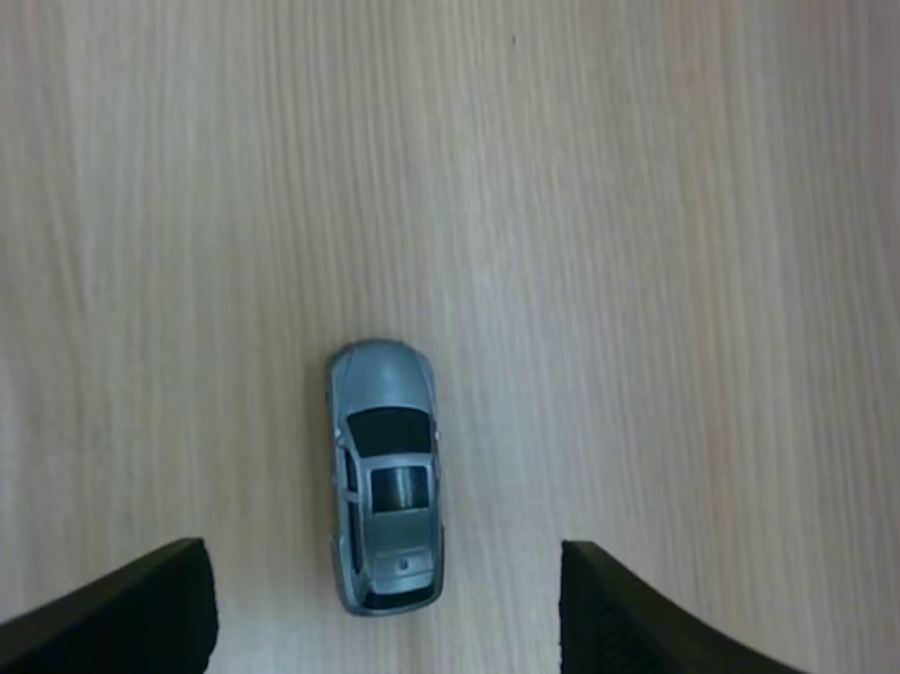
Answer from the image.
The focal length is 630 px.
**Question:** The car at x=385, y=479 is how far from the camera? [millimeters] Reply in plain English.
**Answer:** From the viewpoint of this photo, the car at x=385, y=479 is 148 mm away.

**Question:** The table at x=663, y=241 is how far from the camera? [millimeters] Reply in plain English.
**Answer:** From the viewpoint of this photo, the table at x=663, y=241 is 199 mm away.

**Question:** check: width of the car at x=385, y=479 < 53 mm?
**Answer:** Yes

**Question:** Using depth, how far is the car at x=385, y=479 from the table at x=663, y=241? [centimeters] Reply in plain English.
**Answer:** Straight-line distance, the car at x=385, y=479 to the table at x=663, y=241: 12 cm.

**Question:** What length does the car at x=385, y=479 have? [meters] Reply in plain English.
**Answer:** Based on the photo, the length of the car at x=385, y=479 is estimated at 0.07 m.

